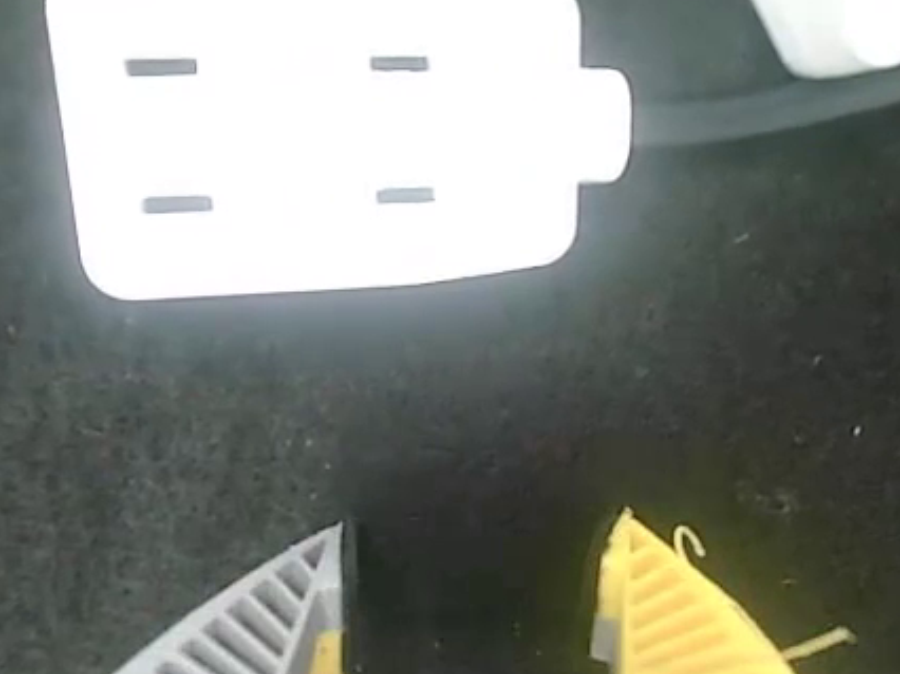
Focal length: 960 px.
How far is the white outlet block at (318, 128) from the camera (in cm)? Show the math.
Physical span ≈ 5.5 cm
Edge pixels: (62, 128), (630, 128)
Span in the image = 630 - 62 = 568 px
Depth = focal length * physical span / span in the image = 960 * 5.5 / 568 = 9.3 cm
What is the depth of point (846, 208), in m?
0.114
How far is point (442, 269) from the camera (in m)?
0.095
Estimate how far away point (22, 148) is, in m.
0.106
